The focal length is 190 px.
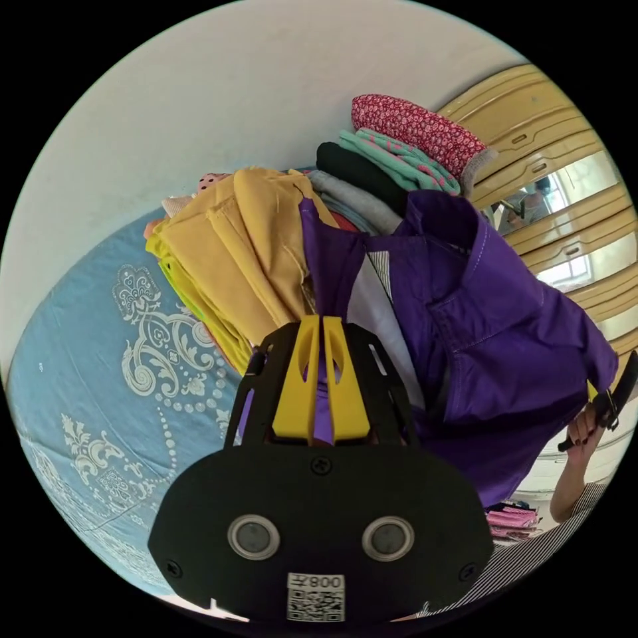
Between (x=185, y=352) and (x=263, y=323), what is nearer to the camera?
(x=263, y=323)

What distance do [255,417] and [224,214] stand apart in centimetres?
14.9

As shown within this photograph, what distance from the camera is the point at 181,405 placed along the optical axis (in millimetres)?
217

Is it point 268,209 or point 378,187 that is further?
point 378,187

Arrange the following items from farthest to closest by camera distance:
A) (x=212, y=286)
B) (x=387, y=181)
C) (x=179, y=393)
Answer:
(x=387, y=181) > (x=179, y=393) > (x=212, y=286)

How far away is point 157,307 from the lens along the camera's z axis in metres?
0.223

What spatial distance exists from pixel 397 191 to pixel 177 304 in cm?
42.6

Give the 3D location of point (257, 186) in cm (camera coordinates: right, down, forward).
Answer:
(-5.8, -12.5, 13.8)

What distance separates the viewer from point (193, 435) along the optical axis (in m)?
0.214

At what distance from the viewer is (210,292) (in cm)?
13.0

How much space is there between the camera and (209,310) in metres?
0.160

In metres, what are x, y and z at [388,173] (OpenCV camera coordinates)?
(0.124, -0.275, 0.264)

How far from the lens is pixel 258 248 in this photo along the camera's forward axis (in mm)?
141

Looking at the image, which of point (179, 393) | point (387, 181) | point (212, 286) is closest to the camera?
point (212, 286)

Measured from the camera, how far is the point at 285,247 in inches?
6.25

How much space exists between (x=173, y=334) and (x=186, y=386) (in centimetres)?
8.0

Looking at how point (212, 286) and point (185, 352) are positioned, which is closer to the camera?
point (212, 286)

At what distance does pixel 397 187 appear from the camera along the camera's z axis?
275 millimetres

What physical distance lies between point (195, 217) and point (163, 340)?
203mm

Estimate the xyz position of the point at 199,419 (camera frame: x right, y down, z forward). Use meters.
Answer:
(-0.185, 0.146, 0.225)

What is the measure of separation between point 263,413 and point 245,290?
0.103 meters

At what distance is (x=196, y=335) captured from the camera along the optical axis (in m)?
0.247

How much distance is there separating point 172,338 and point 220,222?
0.679 ft
